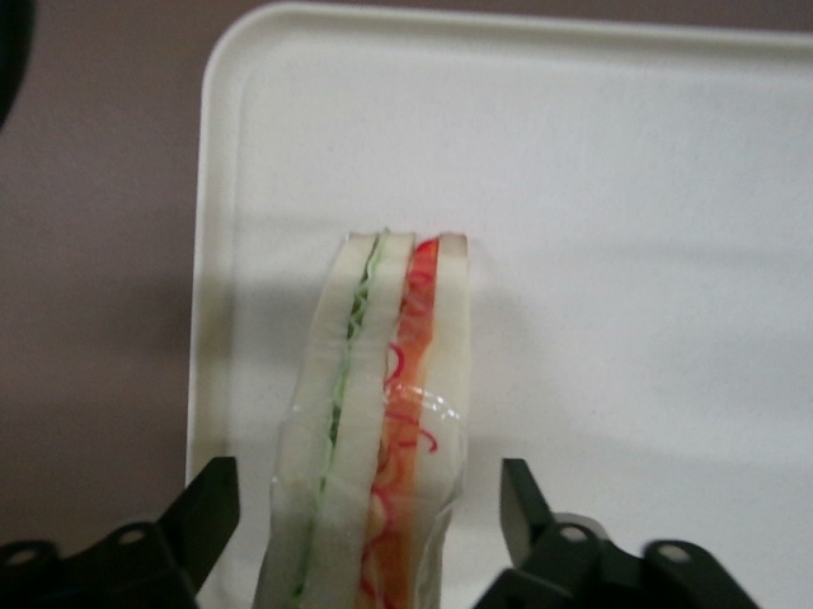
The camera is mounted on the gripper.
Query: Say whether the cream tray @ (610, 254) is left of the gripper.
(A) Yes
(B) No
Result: B
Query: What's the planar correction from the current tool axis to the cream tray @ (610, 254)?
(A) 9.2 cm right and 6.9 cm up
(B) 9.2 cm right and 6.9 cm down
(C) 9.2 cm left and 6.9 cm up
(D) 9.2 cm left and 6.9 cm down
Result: A
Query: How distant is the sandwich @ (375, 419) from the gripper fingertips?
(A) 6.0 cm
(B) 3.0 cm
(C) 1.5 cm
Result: B
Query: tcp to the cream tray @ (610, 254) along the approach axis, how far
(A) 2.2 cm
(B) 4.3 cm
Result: B
